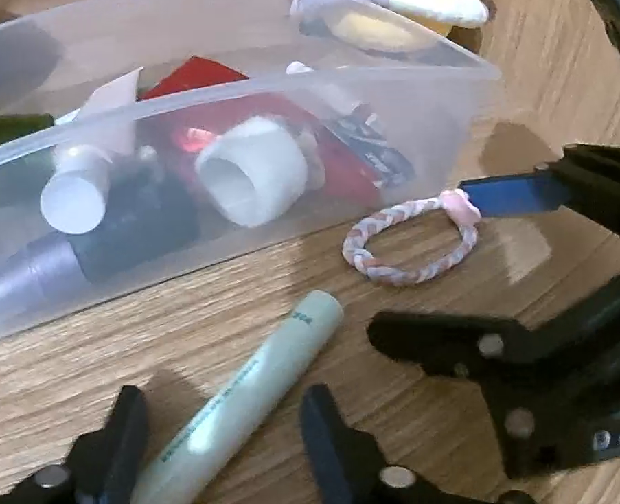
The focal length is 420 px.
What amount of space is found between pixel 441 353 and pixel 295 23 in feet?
0.80

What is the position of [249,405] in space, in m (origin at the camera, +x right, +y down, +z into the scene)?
(-0.016, 0.042, 0.111)

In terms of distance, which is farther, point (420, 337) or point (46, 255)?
point (420, 337)

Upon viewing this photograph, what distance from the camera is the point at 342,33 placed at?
240 mm

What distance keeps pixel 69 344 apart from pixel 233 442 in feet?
0.23

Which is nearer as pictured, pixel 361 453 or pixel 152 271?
pixel 361 453

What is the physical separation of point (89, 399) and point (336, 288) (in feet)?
0.32

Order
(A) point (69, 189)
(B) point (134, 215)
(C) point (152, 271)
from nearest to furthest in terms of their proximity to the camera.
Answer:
1. (A) point (69, 189)
2. (B) point (134, 215)
3. (C) point (152, 271)

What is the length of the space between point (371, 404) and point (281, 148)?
0.09m

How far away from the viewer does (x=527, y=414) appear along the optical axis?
0.281ft

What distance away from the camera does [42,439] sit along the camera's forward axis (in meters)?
0.10

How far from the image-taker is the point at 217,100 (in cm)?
10.6

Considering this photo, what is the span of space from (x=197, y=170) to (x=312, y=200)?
55 millimetres

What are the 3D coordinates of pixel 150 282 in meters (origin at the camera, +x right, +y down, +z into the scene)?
(-0.059, 0.011, 0.147)

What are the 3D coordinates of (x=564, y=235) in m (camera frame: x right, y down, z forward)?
(0.150, -0.013, 0.215)

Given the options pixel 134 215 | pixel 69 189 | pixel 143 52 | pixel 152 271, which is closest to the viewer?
pixel 69 189

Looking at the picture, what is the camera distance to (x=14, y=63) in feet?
0.57

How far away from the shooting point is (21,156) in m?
0.08

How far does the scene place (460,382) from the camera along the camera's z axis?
14.1 centimetres

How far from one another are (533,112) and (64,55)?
371mm

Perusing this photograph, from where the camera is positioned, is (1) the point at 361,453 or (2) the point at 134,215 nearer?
(1) the point at 361,453

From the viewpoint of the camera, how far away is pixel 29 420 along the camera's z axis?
10.5cm

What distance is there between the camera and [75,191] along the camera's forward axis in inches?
3.94
